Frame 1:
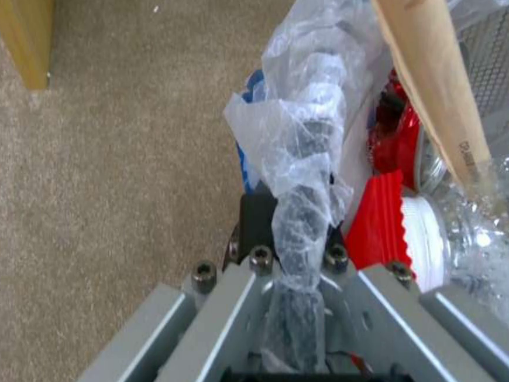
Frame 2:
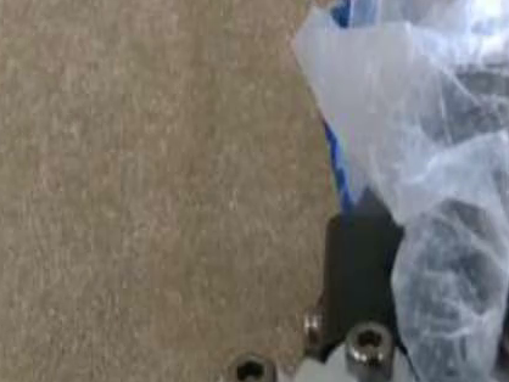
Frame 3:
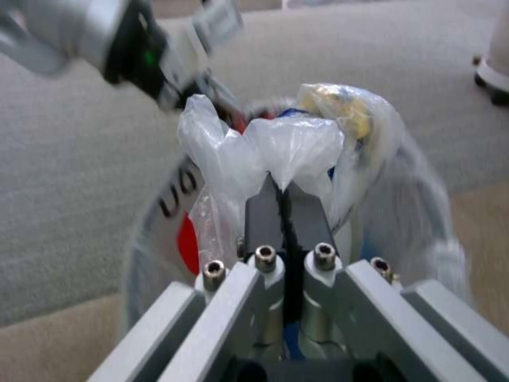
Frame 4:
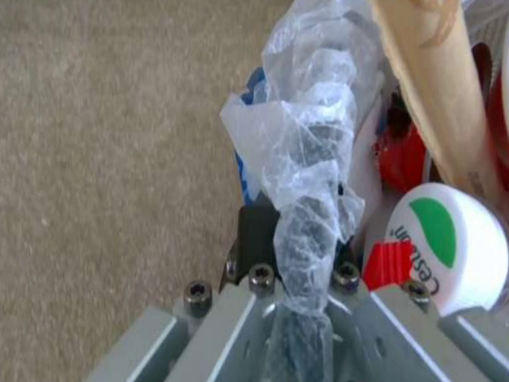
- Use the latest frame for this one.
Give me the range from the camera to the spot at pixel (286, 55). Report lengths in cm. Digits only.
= 14.8
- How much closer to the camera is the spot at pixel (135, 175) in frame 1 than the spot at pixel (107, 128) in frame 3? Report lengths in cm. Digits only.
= 67.7
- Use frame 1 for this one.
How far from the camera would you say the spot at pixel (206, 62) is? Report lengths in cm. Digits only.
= 50.4
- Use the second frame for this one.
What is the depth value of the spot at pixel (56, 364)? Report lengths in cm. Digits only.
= 40.1
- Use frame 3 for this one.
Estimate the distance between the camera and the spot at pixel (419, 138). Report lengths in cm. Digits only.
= 97.0
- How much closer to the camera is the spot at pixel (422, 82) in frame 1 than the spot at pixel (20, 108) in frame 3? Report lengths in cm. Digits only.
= 110.4
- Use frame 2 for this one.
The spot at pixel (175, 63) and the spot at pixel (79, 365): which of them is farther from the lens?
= spot at pixel (175, 63)
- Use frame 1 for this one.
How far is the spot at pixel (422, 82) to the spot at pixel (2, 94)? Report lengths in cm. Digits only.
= 50.4
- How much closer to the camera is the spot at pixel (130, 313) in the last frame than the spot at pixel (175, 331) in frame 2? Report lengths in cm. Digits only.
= 5.6
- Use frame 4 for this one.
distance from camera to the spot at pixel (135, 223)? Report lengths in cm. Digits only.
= 38.3
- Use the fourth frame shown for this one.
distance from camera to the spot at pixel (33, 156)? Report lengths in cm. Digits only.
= 37.4
